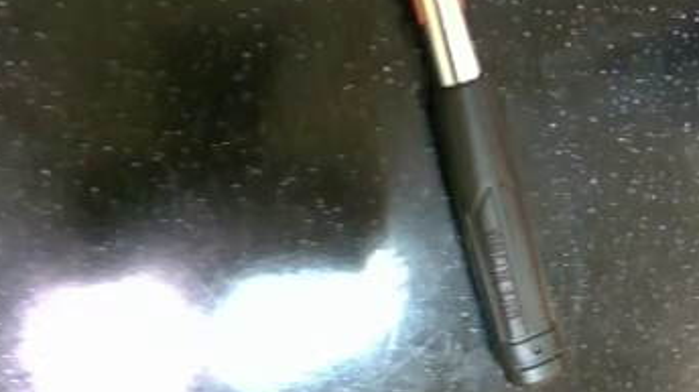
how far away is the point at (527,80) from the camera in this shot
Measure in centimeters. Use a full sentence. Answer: The distance from the camera to the point at (527,80) is 16.8 centimeters.
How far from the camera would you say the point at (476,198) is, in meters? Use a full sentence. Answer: The point at (476,198) has a depth from the camera of 0.163 meters.
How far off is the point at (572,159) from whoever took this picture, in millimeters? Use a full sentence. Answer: Looking through the camera, the point at (572,159) is about 174 millimeters away.
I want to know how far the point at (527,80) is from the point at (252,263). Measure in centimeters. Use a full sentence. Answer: The straight-line distance between the point at (527,80) and the point at (252,263) is 8.0 centimeters.
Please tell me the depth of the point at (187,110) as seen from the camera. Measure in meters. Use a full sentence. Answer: From the lens, the point at (187,110) is about 0.154 meters away.
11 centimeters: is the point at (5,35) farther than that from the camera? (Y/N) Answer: Y
